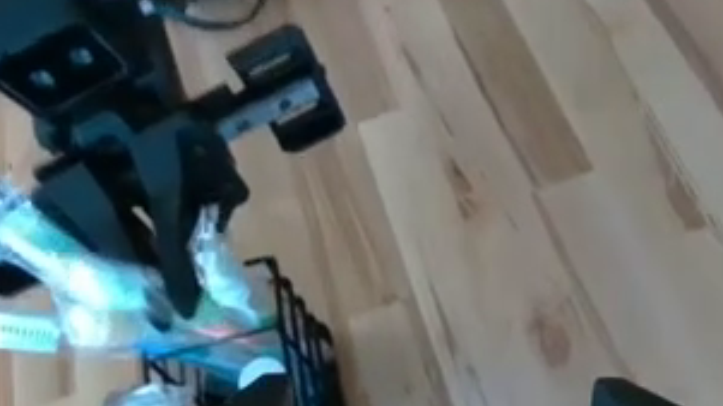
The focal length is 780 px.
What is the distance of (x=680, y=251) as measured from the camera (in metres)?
0.446

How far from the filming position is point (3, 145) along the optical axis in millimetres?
630

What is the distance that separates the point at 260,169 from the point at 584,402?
0.899 feet

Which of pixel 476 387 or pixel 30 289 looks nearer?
pixel 30 289

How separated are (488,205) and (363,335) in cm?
11.5

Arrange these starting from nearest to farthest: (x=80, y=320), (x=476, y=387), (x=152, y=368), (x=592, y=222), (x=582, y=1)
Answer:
(x=80, y=320) < (x=152, y=368) < (x=476, y=387) < (x=592, y=222) < (x=582, y=1)

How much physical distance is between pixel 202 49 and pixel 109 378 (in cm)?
28.0

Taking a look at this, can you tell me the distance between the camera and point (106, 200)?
0.331 meters

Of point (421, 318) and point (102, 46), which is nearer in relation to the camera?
point (102, 46)

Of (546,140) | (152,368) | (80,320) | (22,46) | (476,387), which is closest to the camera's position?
(22,46)

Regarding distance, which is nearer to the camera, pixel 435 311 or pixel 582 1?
pixel 435 311

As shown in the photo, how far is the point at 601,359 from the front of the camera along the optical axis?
42.1cm

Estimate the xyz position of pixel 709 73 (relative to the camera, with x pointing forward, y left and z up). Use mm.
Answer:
(512, -227, 84)

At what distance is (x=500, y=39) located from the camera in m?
0.571

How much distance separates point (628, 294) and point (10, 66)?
33.2 cm

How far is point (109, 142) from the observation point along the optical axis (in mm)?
334

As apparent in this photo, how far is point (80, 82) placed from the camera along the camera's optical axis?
319mm

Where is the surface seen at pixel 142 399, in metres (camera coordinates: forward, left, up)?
(0.265, 0.076, -0.068)

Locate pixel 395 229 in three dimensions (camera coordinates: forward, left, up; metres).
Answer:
(0.502, -0.022, -0.018)

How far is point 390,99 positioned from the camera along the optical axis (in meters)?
0.563

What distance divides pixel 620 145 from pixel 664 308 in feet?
0.385

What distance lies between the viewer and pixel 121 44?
0.317 meters

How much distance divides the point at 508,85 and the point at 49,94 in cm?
32.2
